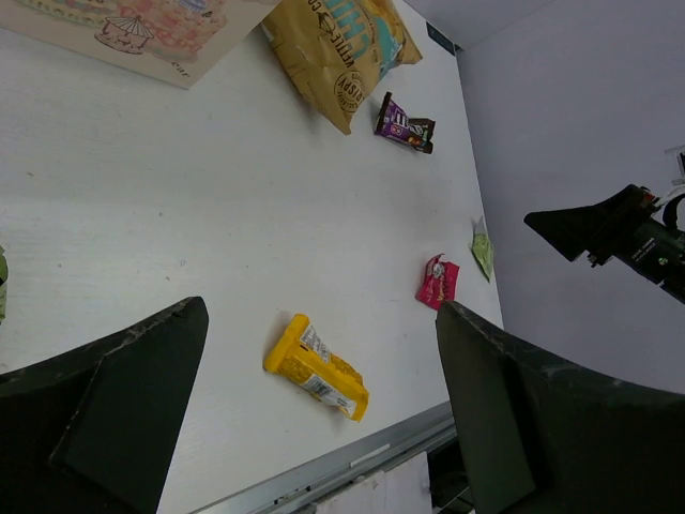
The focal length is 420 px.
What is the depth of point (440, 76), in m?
0.814
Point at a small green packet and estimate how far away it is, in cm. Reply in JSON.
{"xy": [482, 246], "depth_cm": 76.8}
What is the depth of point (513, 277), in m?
0.857
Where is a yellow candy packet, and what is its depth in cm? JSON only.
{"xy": [301, 358], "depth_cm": 40.9}
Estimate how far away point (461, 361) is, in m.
0.118
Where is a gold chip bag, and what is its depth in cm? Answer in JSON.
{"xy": [336, 47], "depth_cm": 46.2}
